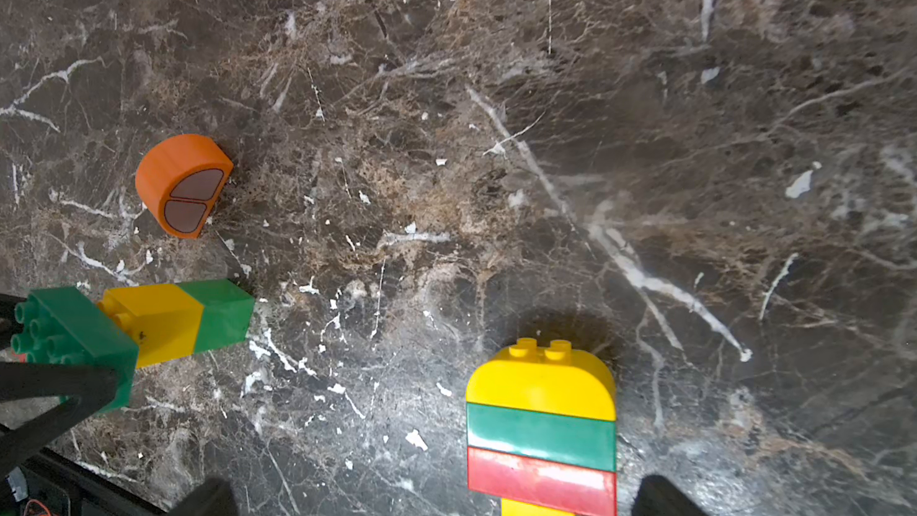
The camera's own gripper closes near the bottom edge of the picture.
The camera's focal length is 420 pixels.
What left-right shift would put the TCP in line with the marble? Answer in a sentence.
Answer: I need to move sideways to line up with the marble, and the move is 9.4 cm to the right.
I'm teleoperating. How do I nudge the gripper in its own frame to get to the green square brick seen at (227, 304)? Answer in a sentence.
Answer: Measured from the fingertips in gripper coordinates, the green square brick seen at (227, 304) lies 13.6 cm to the left, 5.6 cm down and 16.7 cm forward.
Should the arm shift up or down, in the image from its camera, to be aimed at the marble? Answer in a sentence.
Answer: Pointing the TCP at the marble means moving it in the image up.
